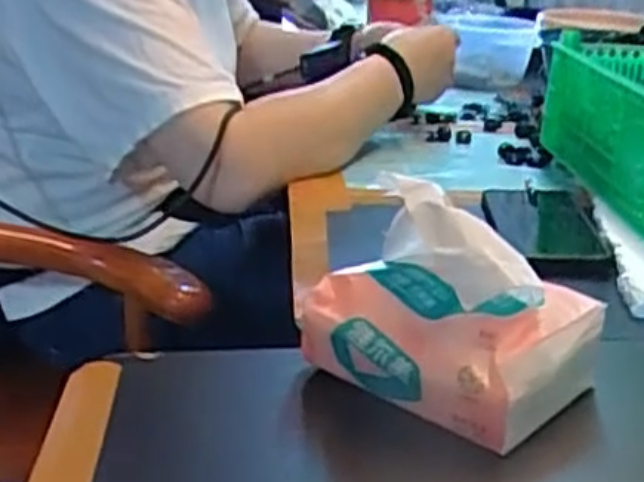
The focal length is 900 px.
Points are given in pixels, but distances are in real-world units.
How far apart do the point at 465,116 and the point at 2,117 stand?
488 millimetres

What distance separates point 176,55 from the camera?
0.764 m

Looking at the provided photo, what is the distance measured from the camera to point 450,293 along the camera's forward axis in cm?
45.5

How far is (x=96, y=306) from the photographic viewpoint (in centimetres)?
93.8

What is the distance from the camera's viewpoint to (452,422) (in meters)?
0.430

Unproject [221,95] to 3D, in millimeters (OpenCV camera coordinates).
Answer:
(-77, -114, 761)

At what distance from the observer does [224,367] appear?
1.676 ft

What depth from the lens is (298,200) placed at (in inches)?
31.37

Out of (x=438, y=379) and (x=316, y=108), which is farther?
(x=316, y=108)

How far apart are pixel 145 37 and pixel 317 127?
0.537 feet

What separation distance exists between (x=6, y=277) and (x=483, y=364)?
26.41 inches

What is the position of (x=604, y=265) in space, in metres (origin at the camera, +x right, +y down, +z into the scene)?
(0.198, 0.017, 0.612)

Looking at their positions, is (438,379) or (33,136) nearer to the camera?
(438,379)

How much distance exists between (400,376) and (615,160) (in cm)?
37.9

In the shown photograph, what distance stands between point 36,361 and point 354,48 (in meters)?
0.494

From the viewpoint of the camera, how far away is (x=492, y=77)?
122.4 centimetres

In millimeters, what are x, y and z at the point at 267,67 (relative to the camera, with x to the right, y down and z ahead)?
(-60, -204, 1126)

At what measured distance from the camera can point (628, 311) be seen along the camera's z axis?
1.844ft

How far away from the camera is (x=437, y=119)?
103.2cm

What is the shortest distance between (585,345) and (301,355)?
0.519 feet
